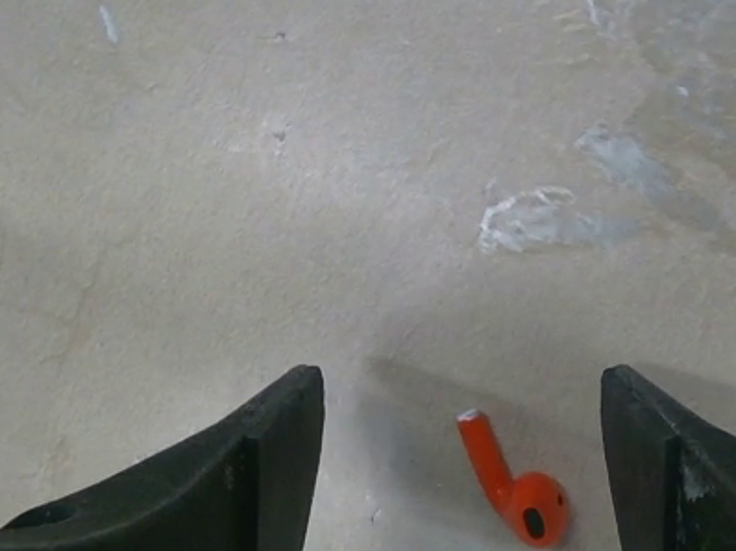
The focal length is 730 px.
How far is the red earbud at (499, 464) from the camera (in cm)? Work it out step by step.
Physical size ≈ 3.3 cm
Edge pixels: (459, 416), (562, 537)
Apparent size = √((562 - 459)² + (537 - 416)²) = 159 px
Depth = focal length · physical size / apparent size = 730 · 3.3 / 159 = 15.2 cm
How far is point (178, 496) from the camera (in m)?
0.082
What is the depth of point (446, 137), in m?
0.159
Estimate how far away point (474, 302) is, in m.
0.160
